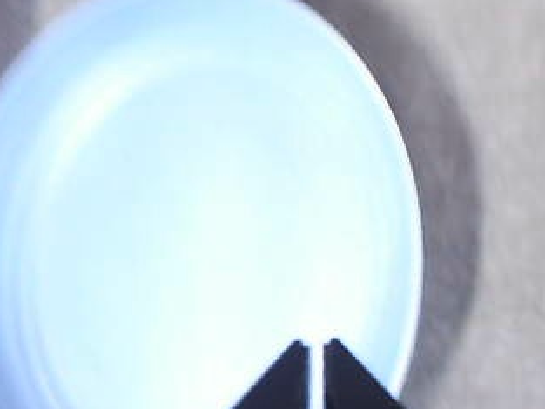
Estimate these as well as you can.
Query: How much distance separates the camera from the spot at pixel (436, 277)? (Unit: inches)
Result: It's about 9.3 in away.
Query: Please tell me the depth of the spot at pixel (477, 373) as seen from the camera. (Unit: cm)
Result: Around 22.7 cm.
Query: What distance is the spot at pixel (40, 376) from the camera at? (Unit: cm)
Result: Close to 30.4 cm.
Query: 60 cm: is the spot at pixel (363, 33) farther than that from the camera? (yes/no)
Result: no
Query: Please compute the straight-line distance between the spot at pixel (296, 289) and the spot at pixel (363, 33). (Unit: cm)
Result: I get 8.8 cm.
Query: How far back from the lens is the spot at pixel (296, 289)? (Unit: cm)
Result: I'd estimate 26.1 cm.
